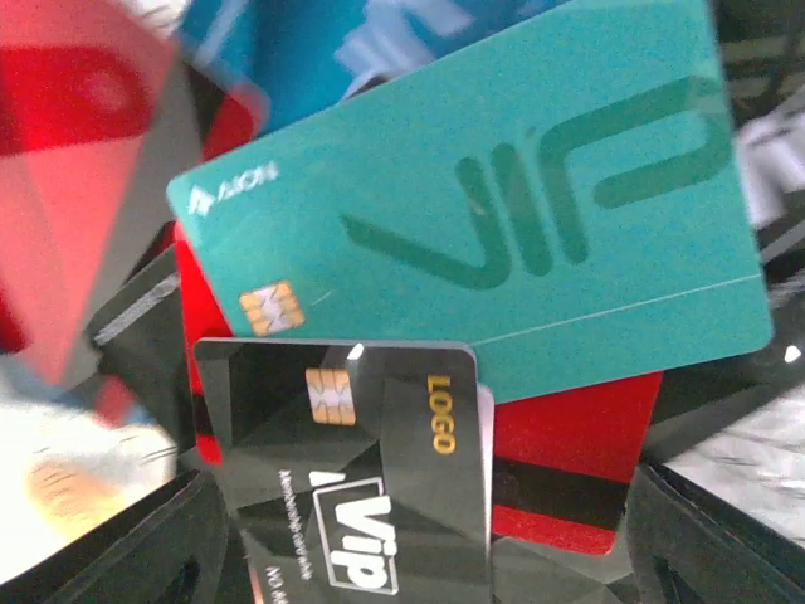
[request] Which lies at a smaller distance from the gripper's fingertips, the teal card seen at column 488, row 214 or the shiny black card seen at column 375, row 478?
[reply] The shiny black card.
[request] Would the red card seen at column 576, row 453 be described as being to the right of the gripper? Yes or no?
[reply] Yes.
[request] Vertically in the frame, which direction is the teal card seen at column 488, row 214 from the red card seen at column 576, row 453: down or up?
[reply] Up.
